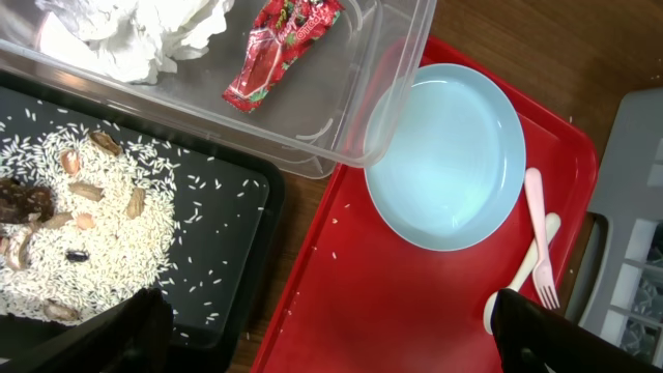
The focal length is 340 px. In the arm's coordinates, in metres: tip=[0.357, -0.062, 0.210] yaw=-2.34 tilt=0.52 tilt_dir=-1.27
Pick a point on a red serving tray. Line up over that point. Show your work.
Red serving tray: pixel (378, 312)
Going straight down, the gripper lands at: (268, 223)
Error right in the picture ≈ 0.110 m
Error up in the picture ≈ -0.094 m
Picture right, in the arm's axes = (cos(yaw), sin(yaw)) = (cos(-2.34), sin(-2.34)) = (-0.696, -0.718)
Picture up, in the arm's axes = (-sin(yaw), cos(yaw)) = (0.718, -0.696)
Move = error right * picture right + error up * picture up = 0.110 * (-0.696, -0.718) + (-0.094) * (0.718, -0.696) = (-0.144, -0.014) m
New position = tip + move = (0.357, -0.062) + (-0.144, -0.014) = (0.213, -0.076) m
Distance to move = sqrt((-0.144)^2 + (-0.014)^2) = 0.145 m
Already lined up (within 0.02 m)? 0.145 >= 0.02, so no
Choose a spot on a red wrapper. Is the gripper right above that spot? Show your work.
Red wrapper: pixel (293, 21)
Going straight down, the gripper lands at: (268, 223)
Error right in the picture ≈ 0.019 m
Error up in the picture ≈ 0.176 m
Picture right, in the arm's axes = (cos(yaw), sin(yaw)) = (cos(-2.34), sin(-2.34)) = (-0.696, -0.718)
Picture up, in the arm's axes = (-sin(yaw), cos(yaw)) = (0.718, -0.696)
Move = error right * picture right + error up * picture up = 0.019 * (-0.696, -0.718) + 0.176 * (0.718, -0.696) = (0.113, -0.136) m
New position = tip + move = (0.357, -0.062) + (0.113, -0.136) = (0.470, -0.198) m
Distance to move = sqrt(0.113^2 + (-0.136)^2) = 0.177 m
Lined up (within 0.02 m)? 0.177 >= 0.02, so no
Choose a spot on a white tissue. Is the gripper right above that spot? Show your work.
White tissue: pixel (137, 32)
Going straight down, the gripper lands at: (268, 223)
Error right in the picture ≈ -0.102 m
Error up in the picture ≈ 0.149 m
Picture right, in the arm's axes = (cos(yaw), sin(yaw)) = (cos(-2.34), sin(-2.34)) = (-0.696, -0.718)
Picture up, in the arm's axes = (-sin(yaw), cos(yaw)) = (0.718, -0.696)
Move = error right * picture right + error up * picture up = -0.102 * (-0.696, -0.718) + 0.149 * (0.718, -0.696) = (0.178, -0.030) m
New position = tip + move = (0.357, -0.062) + (0.178, -0.030) = (0.535, -0.092) m
Distance to move = sqrt(0.178^2 + (-0.030)^2) = 0.181 m
Lined up (within 0.02 m)? 0.181 >= 0.02, so no
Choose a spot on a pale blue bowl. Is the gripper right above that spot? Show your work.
Pale blue bowl: pixel (445, 179)
Going straight down, the gripper lands at: (268, 223)
Error right in the picture ≈ 0.182 m
Error up in the picture ≈ 0.040 m
Picture right, in the arm's axes = (cos(yaw), sin(yaw)) = (cos(-2.34), sin(-2.34)) = (-0.696, -0.718)
Picture up, in the arm's axes = (-sin(yaw), cos(yaw)) = (0.718, -0.696)
Move = error right * picture right + error up * picture up = 0.182 * (-0.696, -0.718) + 0.040 * (0.718, -0.696) = (-0.098, -0.159) m
New position = tip + move = (0.357, -0.062) + (-0.098, -0.159) = (0.259, -0.221) m
Distance to move = sqrt((-0.098)^2 + (-0.159)^2) = 0.187 m
Lined up (within 0.02 m)? 0.187 >= 0.02, so no
